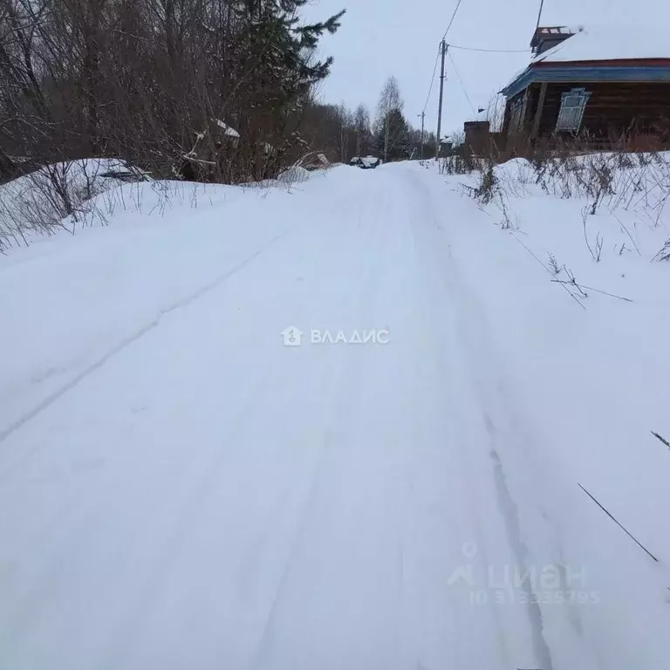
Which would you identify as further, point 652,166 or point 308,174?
point 308,174

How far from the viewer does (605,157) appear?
8086 mm

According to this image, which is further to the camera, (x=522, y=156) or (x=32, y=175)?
(x=522, y=156)

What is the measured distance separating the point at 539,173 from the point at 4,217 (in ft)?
30.2

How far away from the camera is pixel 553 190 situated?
5.93 metres

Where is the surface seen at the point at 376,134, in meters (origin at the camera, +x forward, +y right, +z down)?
(43.53, 4.99, -24.11)

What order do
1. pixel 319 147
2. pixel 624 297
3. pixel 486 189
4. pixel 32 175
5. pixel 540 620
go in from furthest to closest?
pixel 319 147 > pixel 486 189 > pixel 32 175 > pixel 624 297 > pixel 540 620

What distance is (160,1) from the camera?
305 inches

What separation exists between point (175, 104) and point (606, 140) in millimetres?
15635

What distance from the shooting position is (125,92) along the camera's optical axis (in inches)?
294

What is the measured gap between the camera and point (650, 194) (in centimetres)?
496

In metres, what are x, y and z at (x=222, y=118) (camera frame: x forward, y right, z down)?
(8.27, -2.58, -4.96)

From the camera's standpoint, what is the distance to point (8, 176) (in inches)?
264

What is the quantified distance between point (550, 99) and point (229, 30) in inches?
498

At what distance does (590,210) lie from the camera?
179 inches

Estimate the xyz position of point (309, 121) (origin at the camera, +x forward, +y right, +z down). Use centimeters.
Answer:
(1180, -84, -697)

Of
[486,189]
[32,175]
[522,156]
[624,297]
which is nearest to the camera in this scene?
[624,297]

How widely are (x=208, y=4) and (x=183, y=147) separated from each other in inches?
131

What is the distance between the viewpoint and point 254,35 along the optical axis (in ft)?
32.5

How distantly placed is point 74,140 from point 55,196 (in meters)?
1.37

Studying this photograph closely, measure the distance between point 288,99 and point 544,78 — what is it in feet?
33.1

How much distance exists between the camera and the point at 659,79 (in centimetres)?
1349
